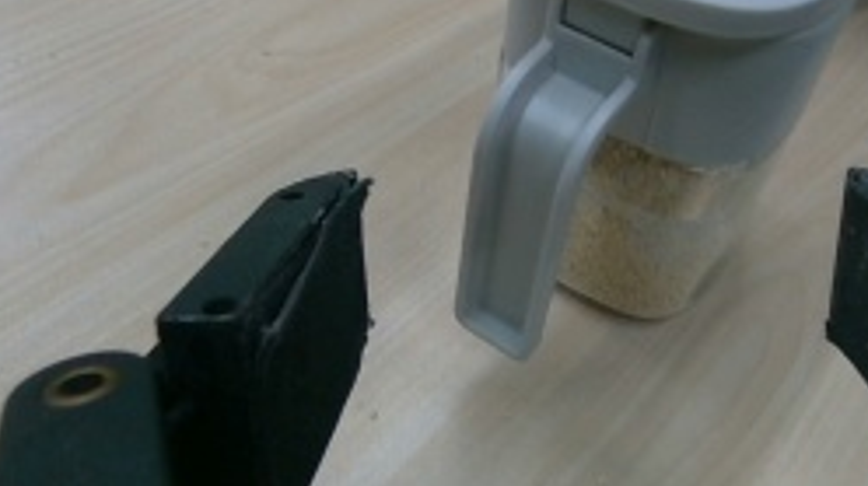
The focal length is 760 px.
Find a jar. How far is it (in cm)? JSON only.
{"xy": [677, 61], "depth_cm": 14.8}
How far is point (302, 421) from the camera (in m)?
0.079
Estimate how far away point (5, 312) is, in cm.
20.4
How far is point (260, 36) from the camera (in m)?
0.293
